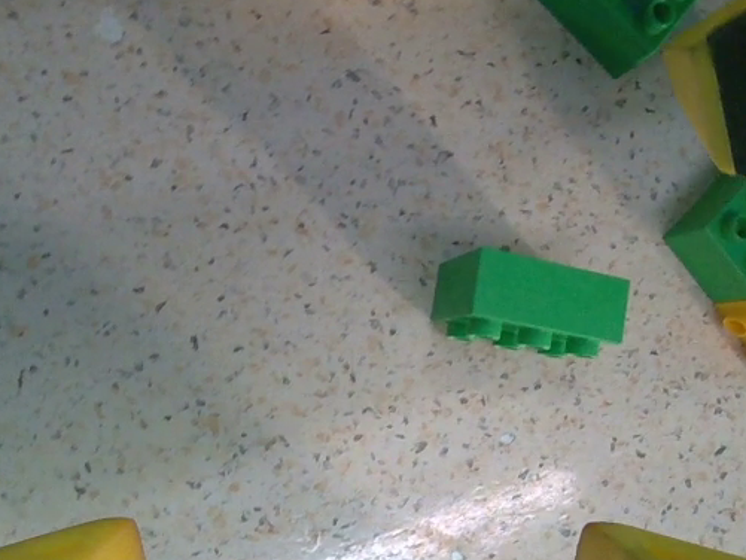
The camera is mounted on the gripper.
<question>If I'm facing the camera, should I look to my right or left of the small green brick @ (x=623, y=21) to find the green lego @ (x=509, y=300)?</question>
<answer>Right</answer>
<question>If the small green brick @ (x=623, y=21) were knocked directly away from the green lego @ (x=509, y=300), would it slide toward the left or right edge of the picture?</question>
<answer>Right</answer>
